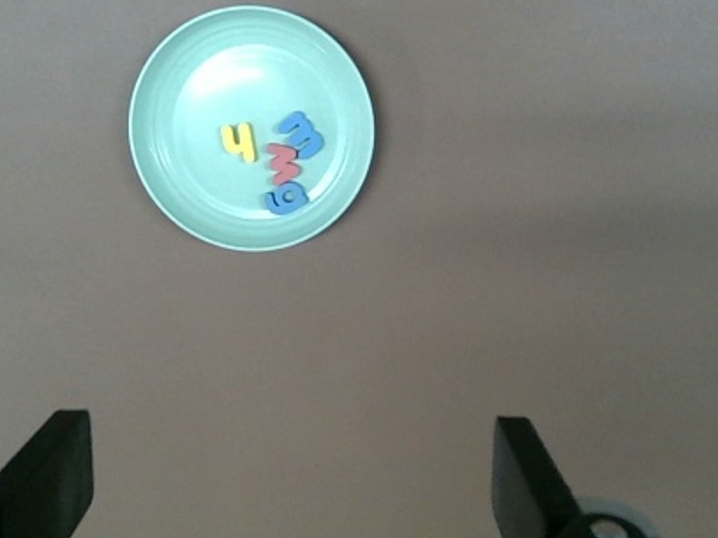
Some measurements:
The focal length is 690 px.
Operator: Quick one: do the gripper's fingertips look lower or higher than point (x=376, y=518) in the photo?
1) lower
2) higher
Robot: 2)
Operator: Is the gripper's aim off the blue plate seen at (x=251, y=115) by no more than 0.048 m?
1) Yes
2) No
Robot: 2)
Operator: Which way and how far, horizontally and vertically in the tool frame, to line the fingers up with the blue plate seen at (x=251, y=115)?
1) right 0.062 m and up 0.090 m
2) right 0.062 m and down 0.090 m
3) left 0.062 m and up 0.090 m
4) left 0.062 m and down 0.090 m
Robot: 3)
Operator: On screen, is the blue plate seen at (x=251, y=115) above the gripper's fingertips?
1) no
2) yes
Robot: 2)
